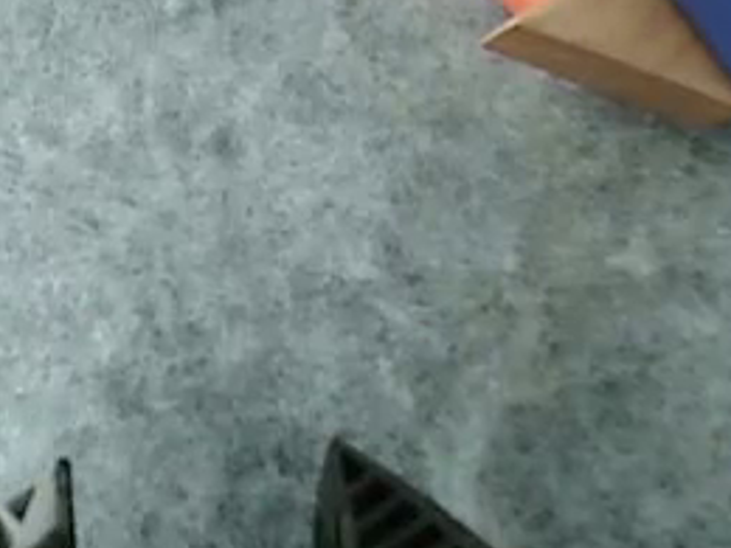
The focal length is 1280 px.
- depth at the spot at pixel [243, 18]: 0.15 meters
- depth at the spot at pixel [709, 223]: 0.15 meters
- depth at the spot at pixel [586, 161]: 0.15 meters
- depth at the spot at pixel [40, 206]: 0.15 meters
- depth at the spot at pixel [310, 172]: 0.15 meters
